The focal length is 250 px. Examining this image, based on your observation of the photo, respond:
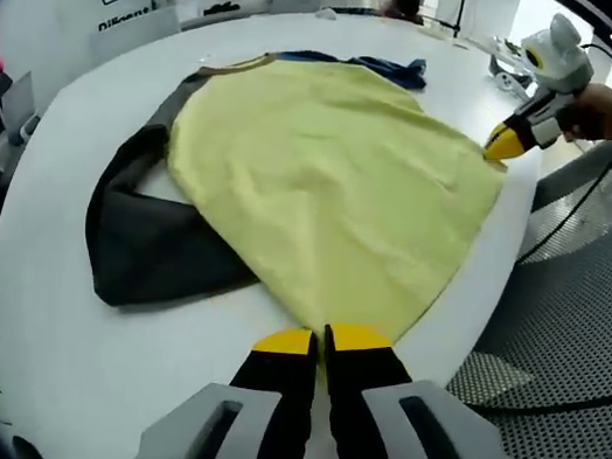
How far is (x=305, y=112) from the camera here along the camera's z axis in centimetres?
23.8

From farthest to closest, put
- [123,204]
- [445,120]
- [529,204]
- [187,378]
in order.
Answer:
[445,120], [529,204], [123,204], [187,378]

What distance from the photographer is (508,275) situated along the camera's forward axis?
142mm

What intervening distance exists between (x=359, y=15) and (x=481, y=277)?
1580mm

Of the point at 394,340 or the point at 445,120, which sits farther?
the point at 445,120

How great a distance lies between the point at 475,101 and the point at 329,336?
1.592 ft

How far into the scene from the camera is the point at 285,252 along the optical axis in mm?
144

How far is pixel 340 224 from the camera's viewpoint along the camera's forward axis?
0.524ft

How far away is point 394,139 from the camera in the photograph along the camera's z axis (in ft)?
0.721

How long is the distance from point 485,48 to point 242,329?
368.8 cm

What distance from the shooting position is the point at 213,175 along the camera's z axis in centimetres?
17.8

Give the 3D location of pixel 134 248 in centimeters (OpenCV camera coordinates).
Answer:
(-10.7, 1.3, 12.8)

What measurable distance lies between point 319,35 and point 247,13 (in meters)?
1.715

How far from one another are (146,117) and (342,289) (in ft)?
1.007

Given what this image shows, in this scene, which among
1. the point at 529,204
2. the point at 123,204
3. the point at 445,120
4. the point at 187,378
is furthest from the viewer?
the point at 445,120

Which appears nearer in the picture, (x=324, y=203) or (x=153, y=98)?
(x=324, y=203)

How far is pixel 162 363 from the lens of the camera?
0.349 ft

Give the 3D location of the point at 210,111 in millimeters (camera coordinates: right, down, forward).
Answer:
(-105, -126, 233)

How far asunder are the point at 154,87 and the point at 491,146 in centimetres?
49.0

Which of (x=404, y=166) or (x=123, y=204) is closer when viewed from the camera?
(x=123, y=204)

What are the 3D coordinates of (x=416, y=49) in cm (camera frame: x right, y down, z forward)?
(32.7, -53.6, 54.3)

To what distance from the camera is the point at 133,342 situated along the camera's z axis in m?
0.110

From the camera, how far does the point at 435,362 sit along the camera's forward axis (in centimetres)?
11.2
